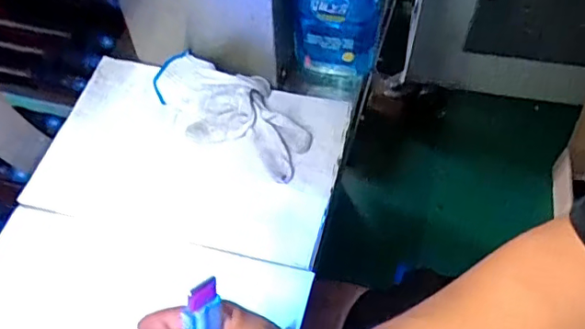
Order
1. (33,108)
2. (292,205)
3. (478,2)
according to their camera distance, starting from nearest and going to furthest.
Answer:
1. (292,205)
2. (33,108)
3. (478,2)

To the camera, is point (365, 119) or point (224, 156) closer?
point (224, 156)

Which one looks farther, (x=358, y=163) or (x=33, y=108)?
(x=358, y=163)

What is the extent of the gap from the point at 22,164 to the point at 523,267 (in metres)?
0.461

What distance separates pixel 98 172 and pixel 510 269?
15.87 inches

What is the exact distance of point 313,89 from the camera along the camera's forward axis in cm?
62.4

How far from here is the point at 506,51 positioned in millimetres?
1267

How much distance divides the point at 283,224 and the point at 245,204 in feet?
0.146

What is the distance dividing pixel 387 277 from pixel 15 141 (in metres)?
1.030

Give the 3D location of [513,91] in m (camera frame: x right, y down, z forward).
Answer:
(0.548, -0.181, 1.366)

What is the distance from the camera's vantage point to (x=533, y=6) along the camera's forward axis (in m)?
1.118

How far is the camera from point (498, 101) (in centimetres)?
140.5

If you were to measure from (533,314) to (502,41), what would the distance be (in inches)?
40.32

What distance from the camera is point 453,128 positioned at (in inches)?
59.67

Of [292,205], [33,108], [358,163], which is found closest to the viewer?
[292,205]

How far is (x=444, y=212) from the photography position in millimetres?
1347

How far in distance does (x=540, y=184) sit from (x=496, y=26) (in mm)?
451

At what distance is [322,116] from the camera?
58.9cm

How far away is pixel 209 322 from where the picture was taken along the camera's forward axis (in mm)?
294

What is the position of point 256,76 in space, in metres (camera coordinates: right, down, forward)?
(-0.039, -0.095, 0.594)

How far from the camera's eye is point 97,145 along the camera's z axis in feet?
1.898

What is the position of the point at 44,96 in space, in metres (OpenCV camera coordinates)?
(-0.309, -0.085, 0.687)

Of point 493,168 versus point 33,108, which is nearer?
point 33,108
